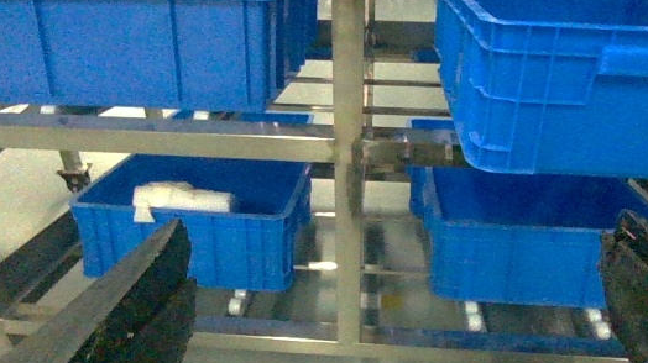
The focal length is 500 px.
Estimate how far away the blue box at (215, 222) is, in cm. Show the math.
Real size ~ 41.3 cm
Opposite edges: (75, 214), (297, 227)
Size in pixels = sqrt((297 - 75)**2 + (227 - 214)**2) = 222 px
Distance = focal length * real size / size in pixels = 500 * 41.3 / 222 = 93.0 cm
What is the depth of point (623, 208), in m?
1.04
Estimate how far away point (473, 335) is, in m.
0.88
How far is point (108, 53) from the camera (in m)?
0.70
